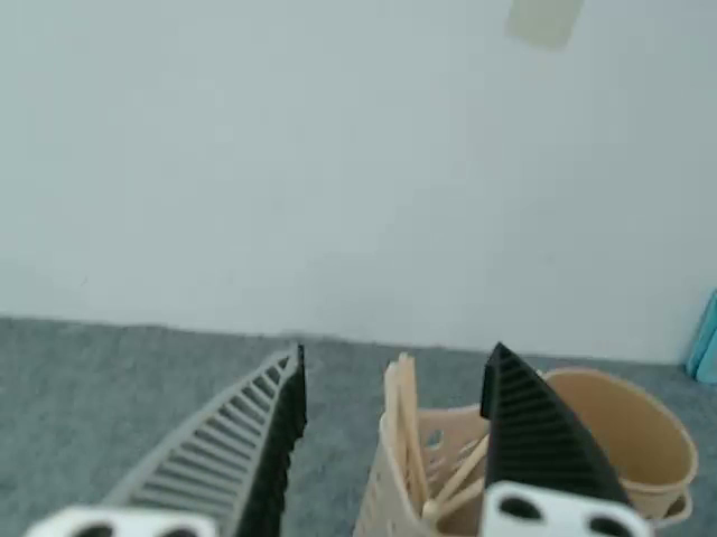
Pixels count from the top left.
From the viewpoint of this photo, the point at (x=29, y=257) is 510 mm away.
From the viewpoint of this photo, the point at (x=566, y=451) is 85 mm away.
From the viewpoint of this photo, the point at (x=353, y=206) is 494 mm away.
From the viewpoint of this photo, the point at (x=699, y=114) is 454 mm away.
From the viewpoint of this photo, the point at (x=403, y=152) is 467 mm away.
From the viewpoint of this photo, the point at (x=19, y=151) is 451 mm away.
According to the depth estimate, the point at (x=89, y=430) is 394 mm from the camera.
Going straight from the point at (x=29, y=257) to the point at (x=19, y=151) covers 114 mm.
